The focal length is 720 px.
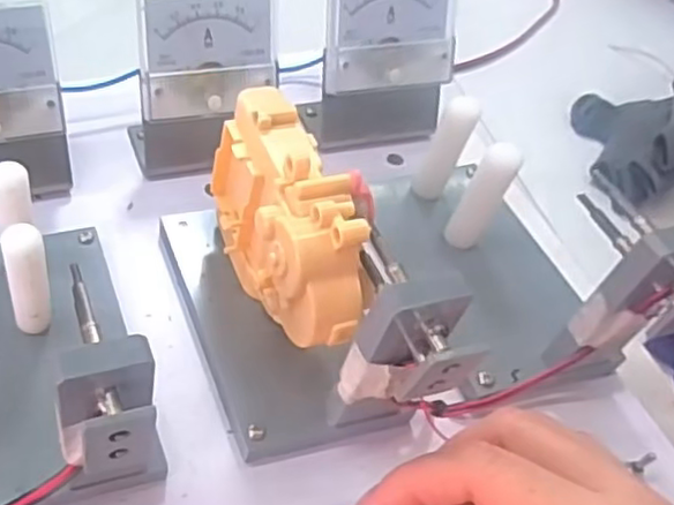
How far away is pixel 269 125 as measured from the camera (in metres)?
0.269

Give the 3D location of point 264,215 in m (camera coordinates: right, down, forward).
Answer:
(-0.026, -0.013, 0.250)

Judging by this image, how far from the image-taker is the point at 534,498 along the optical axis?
0.752 feet

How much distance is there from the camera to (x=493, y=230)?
363 millimetres

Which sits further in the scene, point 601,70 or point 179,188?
point 601,70

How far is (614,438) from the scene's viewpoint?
313mm

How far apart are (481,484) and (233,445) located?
3.43 inches

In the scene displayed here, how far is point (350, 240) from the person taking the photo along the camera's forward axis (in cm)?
24.0

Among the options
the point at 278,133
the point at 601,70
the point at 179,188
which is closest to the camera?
the point at 278,133

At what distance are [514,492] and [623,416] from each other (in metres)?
0.109

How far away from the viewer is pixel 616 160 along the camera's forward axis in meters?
0.529

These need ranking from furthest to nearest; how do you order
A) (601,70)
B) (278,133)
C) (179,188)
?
(601,70), (179,188), (278,133)

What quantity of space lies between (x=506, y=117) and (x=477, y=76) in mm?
47

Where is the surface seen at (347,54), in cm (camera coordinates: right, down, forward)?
(0.2, -9.3, 36.5)

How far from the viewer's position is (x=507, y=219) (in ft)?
1.215

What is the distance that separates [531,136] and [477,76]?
0.232 ft

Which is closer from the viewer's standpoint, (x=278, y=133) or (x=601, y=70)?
(x=278, y=133)

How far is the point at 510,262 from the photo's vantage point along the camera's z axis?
0.353 m

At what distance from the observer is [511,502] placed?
23.1 centimetres

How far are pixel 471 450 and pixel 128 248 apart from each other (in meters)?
0.166

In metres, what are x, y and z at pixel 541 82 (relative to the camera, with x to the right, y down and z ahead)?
(0.143, -0.124, 0.602)

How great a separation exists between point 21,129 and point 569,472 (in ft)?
0.813
